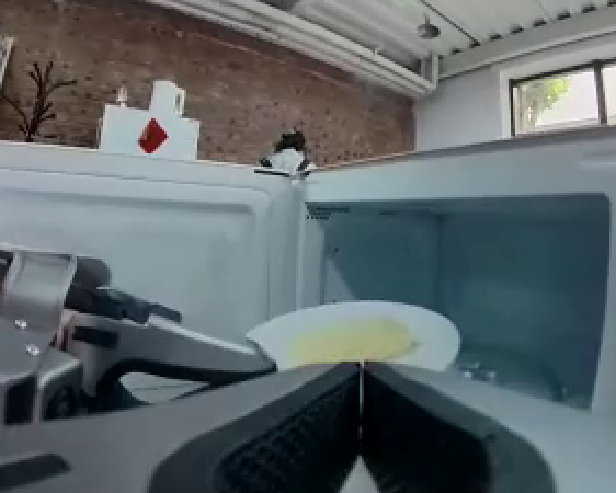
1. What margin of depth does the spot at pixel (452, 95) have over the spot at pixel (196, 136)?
1.22 metres
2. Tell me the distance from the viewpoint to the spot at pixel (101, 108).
1.93 metres
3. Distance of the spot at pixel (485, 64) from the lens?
2.49 metres
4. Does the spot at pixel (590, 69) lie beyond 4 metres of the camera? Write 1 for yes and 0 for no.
0
